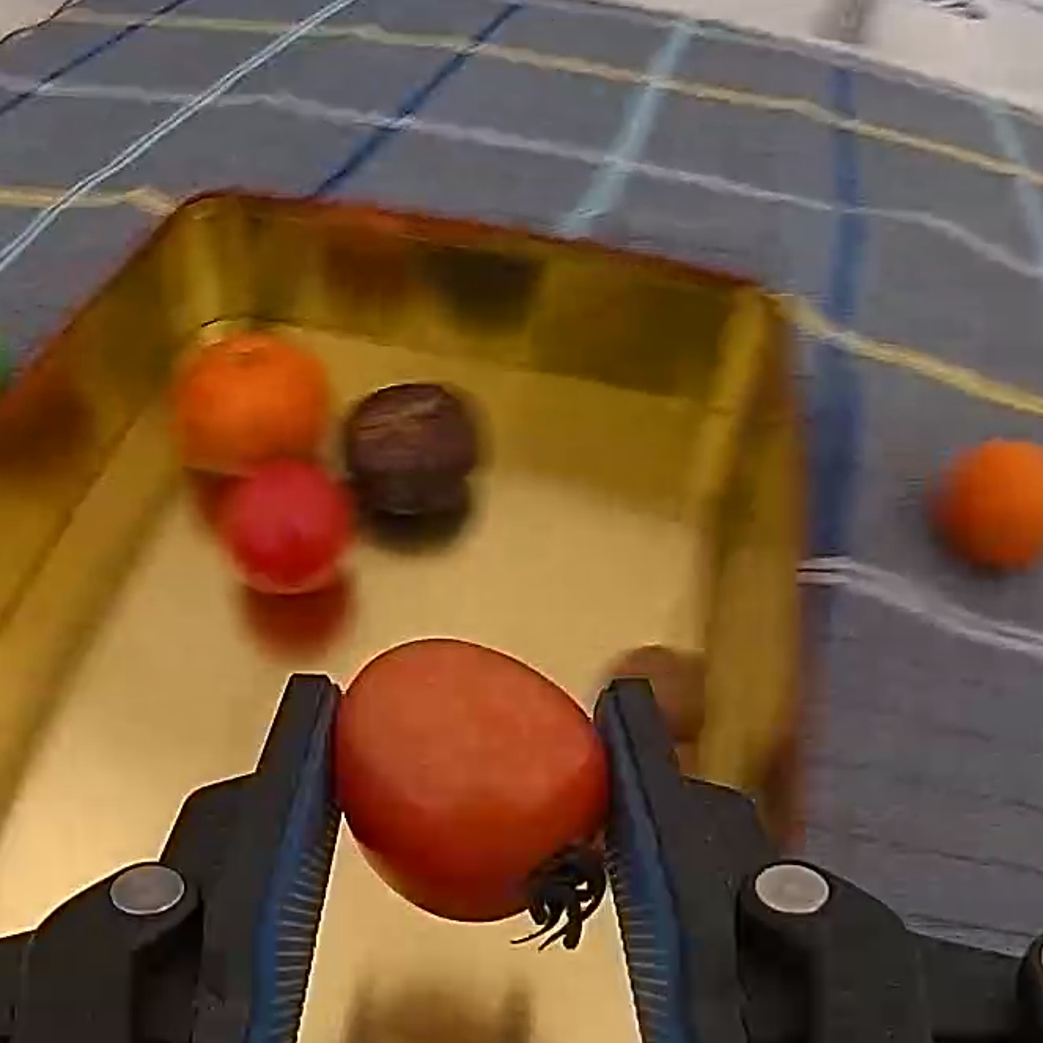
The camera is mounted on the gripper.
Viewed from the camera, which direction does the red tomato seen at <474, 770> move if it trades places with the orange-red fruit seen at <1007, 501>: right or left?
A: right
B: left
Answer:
A
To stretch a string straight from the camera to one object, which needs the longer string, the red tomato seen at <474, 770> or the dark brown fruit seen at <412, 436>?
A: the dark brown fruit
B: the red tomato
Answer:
A
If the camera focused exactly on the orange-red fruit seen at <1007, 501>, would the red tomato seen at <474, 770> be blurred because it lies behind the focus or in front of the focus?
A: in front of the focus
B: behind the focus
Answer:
A
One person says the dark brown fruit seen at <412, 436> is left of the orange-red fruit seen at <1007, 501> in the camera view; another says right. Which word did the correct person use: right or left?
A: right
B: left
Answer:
B
